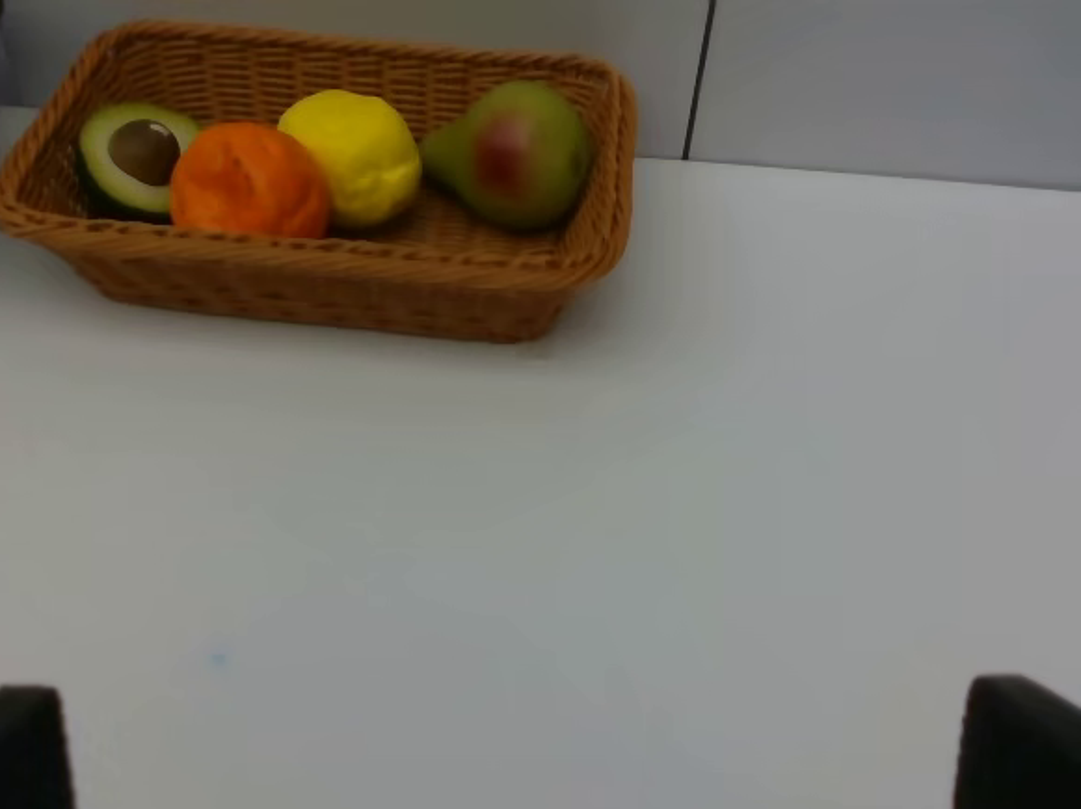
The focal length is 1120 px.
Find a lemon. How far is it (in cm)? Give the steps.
Location: (350, 157)
Edges: (322, 91), (394, 217)
Size in the image = √((394 - 322)² + (217 - 91)²) = 145 px
Real size ≈ 7.0 cm
Depth = focal length × real size / size in the image = 1120 × 7.0 / 145 = 54.1 cm
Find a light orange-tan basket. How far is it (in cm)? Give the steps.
Location: (337, 296)
Edges: (9, 154), (631, 206)
Size in the image = √((631 - 9)² + (206 - 154)²) = 624 px
Real size ≈ 28.6 cm
Depth = focal length × real size / size in the image = 1120 × 28.6 / 624 = 51.3 cm
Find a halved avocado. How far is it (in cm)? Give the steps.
Location: (136, 157)
Edges: (76, 143), (170, 174)
Size in the image = √((170 - 76)² + (174 - 143)²) = 99 px
Real size ≈ 4.7 cm
Depth = focal length × real size / size in the image = 1120 × 4.7 / 99 = 53.2 cm
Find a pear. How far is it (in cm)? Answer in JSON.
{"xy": [508, 153], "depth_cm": 54.4}
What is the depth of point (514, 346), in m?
0.533
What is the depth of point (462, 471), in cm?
47.6
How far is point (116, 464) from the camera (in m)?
0.477
